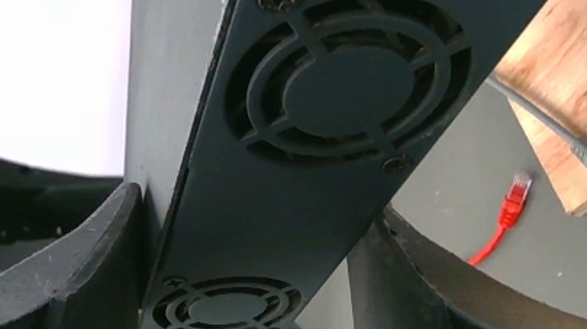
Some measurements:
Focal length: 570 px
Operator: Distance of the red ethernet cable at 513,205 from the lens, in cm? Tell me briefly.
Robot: Approximately 42.7 centimetres.
